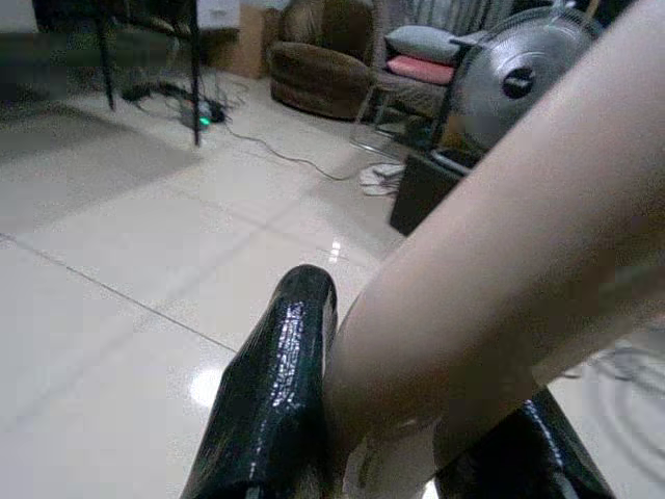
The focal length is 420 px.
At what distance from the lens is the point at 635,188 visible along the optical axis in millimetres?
50

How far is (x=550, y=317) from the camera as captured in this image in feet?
0.197

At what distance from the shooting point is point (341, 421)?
6.1cm

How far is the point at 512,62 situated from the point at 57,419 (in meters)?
1.420

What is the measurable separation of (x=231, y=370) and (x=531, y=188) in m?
0.051

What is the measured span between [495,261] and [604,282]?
0.014 meters

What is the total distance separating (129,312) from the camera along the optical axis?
1.029 m

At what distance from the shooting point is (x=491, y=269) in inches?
2.41

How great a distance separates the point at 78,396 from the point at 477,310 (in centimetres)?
98.4

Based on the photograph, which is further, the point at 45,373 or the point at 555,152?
the point at 45,373

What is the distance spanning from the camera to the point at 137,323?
39.56 inches

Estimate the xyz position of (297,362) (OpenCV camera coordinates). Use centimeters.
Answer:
(-0.5, 1.7, 6.1)

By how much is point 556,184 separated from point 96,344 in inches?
42.09

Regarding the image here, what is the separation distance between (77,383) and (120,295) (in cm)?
25.2

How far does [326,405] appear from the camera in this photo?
0.202 feet

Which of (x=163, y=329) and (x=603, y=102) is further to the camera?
(x=163, y=329)

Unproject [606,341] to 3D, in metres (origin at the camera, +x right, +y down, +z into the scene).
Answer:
(0.044, 0.015, 0.067)

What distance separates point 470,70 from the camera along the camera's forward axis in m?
1.331

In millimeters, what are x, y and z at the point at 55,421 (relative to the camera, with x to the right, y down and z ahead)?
(-523, 330, 801)

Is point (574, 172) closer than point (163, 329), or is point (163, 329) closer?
point (574, 172)

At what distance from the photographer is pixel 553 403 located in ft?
0.241
